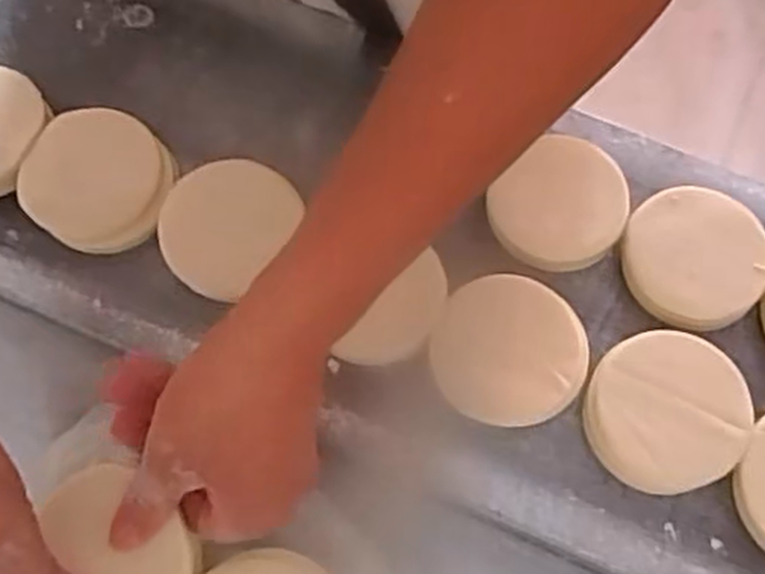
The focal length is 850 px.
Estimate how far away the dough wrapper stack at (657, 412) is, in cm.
47.0
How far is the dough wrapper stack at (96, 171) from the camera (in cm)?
52.0
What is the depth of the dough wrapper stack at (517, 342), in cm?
48.4
